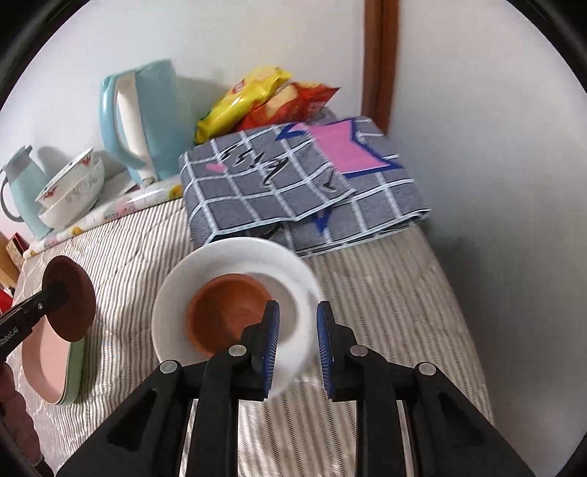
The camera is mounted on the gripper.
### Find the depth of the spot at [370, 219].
22.8 cm

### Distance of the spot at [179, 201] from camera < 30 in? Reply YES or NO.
YES

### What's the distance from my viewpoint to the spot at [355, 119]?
28.5 cm

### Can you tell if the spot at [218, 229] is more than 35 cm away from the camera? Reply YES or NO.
NO

